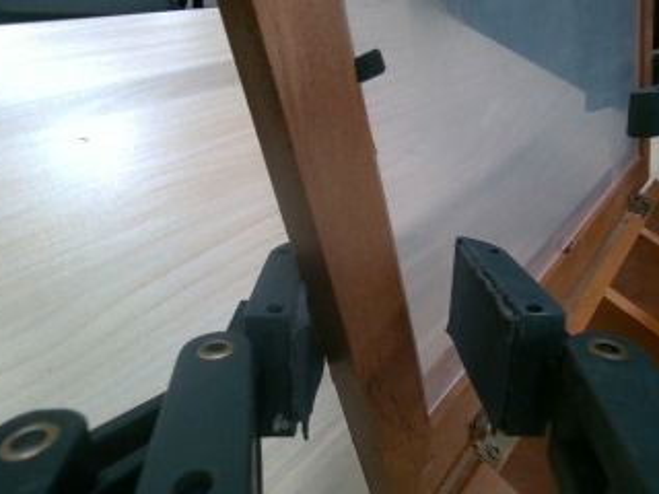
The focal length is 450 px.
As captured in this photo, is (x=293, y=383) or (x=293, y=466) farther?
(x=293, y=466)

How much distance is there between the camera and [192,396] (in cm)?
5.8

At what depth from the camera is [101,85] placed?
10.95 inches

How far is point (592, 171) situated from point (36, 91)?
0.985 ft

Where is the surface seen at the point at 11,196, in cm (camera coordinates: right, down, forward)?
(-14.4, -2.3, 20.5)

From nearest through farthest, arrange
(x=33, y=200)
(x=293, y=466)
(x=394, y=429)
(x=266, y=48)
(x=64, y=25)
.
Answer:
(x=266, y=48) < (x=394, y=429) < (x=293, y=466) < (x=33, y=200) < (x=64, y=25)

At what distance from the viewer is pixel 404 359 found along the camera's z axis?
0.088 meters

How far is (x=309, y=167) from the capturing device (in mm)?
70

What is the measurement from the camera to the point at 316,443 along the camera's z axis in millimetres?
163

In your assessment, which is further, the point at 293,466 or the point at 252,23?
the point at 293,466

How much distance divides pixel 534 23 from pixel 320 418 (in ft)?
0.537

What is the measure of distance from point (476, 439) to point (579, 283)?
11.1 cm

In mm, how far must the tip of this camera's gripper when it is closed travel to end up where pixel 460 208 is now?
28

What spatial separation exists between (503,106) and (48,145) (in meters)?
0.220

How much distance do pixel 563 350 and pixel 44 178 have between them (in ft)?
0.767

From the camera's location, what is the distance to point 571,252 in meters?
0.180

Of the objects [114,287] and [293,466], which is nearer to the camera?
[293,466]

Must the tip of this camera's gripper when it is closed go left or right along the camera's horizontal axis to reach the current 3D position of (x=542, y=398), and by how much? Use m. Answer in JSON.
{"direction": "right", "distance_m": 0.022}

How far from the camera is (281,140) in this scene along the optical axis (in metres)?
0.069

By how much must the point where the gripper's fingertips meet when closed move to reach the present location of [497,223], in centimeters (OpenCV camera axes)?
(4.1, -1.5, 2.7)

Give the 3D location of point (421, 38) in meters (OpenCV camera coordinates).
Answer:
(0.020, -0.046, 0.098)

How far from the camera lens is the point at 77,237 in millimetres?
199

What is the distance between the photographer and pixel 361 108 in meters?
0.078

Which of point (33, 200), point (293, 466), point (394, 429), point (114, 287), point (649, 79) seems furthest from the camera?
point (649, 79)

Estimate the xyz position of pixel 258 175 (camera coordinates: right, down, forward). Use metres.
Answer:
(-0.040, -0.040, 0.255)

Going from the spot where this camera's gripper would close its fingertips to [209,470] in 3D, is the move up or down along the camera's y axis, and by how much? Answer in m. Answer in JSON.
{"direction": "down", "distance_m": 0.016}

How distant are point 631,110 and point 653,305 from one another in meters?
0.093
